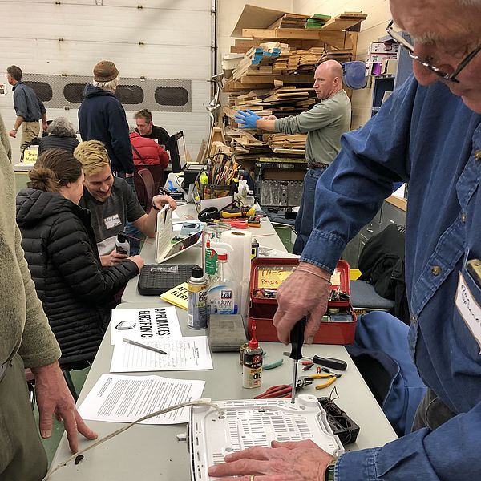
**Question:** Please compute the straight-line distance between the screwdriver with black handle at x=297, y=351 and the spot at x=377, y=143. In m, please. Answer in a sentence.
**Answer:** A straight line from the screwdriver with black handle at x=297, y=351 to the spot at x=377, y=143 would be 0.48 m long.

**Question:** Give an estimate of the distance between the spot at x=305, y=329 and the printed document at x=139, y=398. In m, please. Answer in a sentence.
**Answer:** distance from the spot at x=305, y=329 to the printed document at x=139, y=398 is roughly 0.41 m

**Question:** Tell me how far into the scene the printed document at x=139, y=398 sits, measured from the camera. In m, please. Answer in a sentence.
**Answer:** Measured from the camera, the printed document at x=139, y=398 is 1.58 m away.

